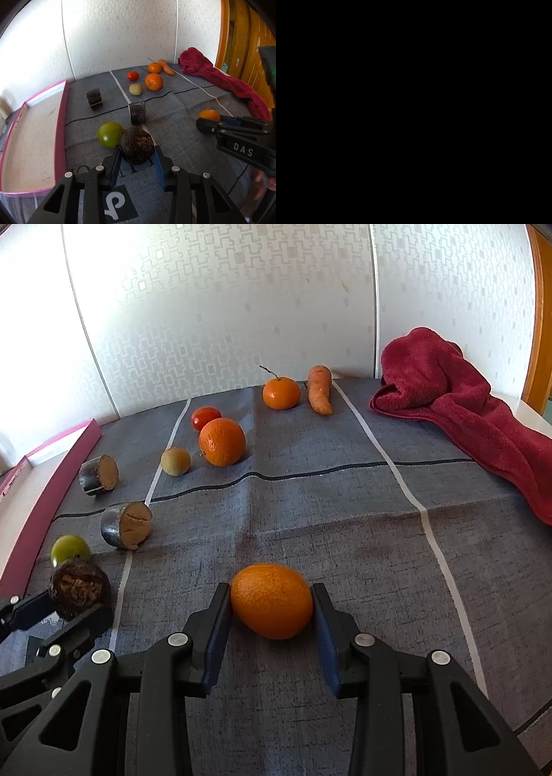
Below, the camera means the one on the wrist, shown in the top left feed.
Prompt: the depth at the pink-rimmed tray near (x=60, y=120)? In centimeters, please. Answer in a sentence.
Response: The range from the camera to the pink-rimmed tray near (x=60, y=120) is 13.9 cm.

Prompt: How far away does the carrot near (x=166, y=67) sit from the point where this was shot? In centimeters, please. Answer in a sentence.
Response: The distance between the lens and the carrot near (x=166, y=67) is 29.4 cm.

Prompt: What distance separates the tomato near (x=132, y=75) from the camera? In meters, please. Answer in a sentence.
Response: The depth of the tomato near (x=132, y=75) is 0.251 m.

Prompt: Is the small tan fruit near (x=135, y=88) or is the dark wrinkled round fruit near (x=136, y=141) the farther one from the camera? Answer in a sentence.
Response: Depth comparison of the small tan fruit near (x=135, y=88) and the dark wrinkled round fruit near (x=136, y=141): the farther is the small tan fruit.

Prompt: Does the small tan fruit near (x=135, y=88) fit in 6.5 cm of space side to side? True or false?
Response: true

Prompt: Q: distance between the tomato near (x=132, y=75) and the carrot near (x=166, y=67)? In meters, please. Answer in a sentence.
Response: The distance of the tomato near (x=132, y=75) from the carrot near (x=166, y=67) is about 0.125 m.

